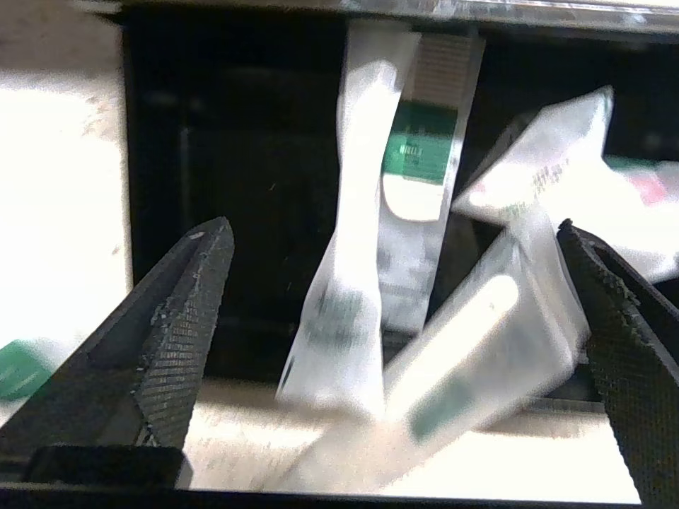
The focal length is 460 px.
The camera is separated from the box at (271, 208) by 7.5in.
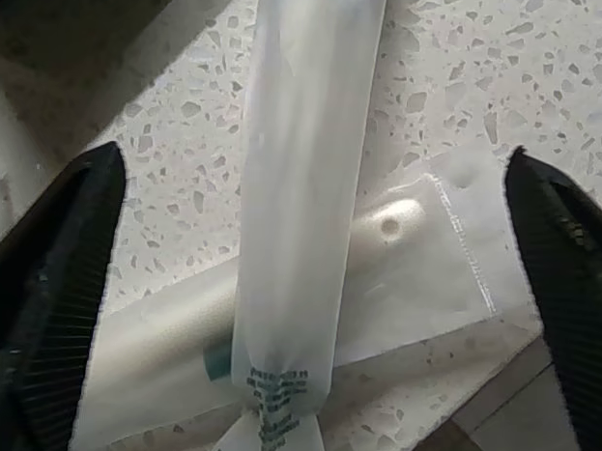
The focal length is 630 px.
The camera is separated from the long white wrapped packet at (314, 86) by 5.6in.
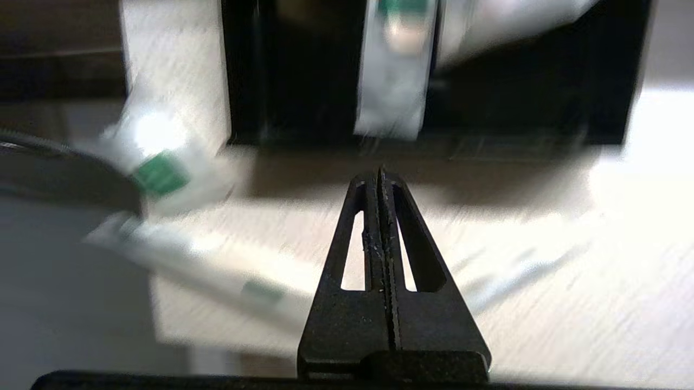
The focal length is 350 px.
The camera is separated from the counter at (623, 260) by 8.6in.
